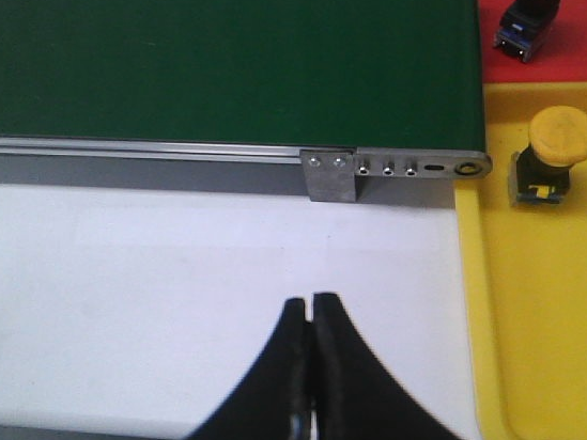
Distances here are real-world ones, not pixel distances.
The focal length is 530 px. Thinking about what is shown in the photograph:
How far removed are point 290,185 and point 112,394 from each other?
0.181m

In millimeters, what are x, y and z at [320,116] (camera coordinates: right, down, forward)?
(17, -65, 326)

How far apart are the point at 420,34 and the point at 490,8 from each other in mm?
130

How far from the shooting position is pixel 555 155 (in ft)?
0.951

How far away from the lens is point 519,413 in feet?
1.016

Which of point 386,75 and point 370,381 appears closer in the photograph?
point 370,381

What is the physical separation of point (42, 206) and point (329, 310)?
0.361 m

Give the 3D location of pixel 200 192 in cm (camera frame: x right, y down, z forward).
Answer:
(-6.9, -2.0, 39.4)

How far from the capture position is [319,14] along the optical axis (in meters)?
0.358

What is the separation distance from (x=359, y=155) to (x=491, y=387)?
0.149 metres

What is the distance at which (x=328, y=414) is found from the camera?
76 mm

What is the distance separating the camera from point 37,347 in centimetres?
36.3

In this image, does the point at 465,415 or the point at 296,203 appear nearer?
the point at 465,415

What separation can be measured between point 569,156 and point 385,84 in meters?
0.115

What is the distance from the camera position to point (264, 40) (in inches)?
13.95

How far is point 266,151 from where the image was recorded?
0.325 metres

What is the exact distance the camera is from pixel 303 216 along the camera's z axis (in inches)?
14.85

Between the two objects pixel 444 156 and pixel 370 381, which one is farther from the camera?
pixel 444 156

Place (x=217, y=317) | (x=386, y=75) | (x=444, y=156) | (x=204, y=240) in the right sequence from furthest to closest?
1. (x=204, y=240)
2. (x=217, y=317)
3. (x=386, y=75)
4. (x=444, y=156)

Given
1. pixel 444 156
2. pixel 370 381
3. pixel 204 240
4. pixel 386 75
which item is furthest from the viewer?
pixel 204 240

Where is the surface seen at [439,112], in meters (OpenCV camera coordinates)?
(0.089, -0.066, 0.317)

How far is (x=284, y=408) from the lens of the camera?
0.240 ft

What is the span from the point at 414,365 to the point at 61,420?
222 mm
